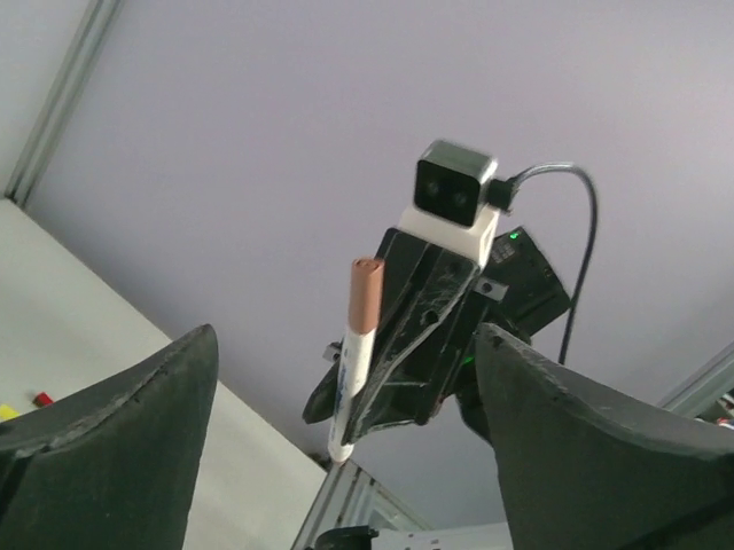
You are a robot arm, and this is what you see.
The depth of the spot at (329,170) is 74.5 cm.
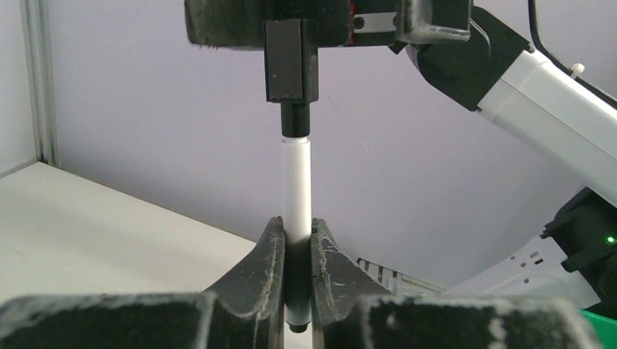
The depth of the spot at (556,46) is 54.9 cm.
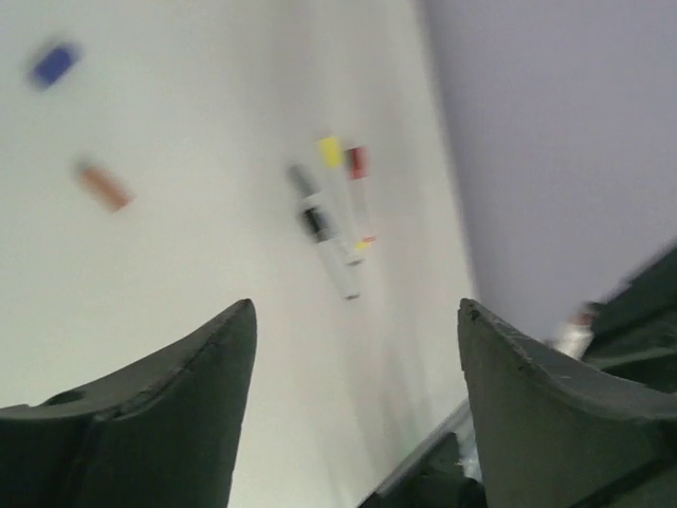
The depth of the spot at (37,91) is 28.5 cm.
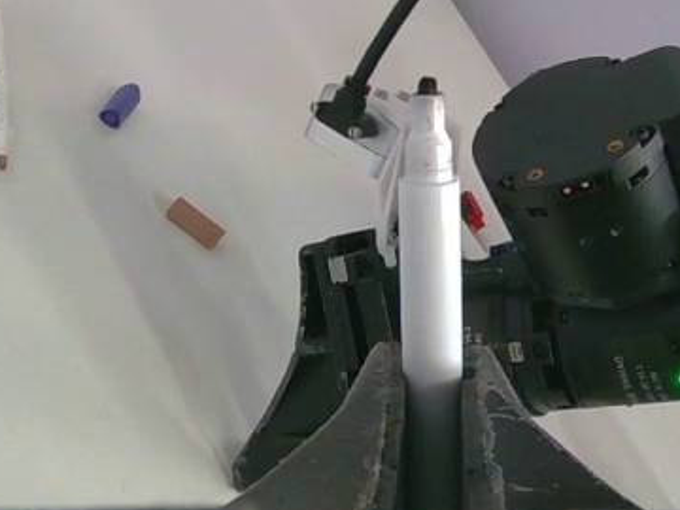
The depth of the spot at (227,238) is 45.5 cm.
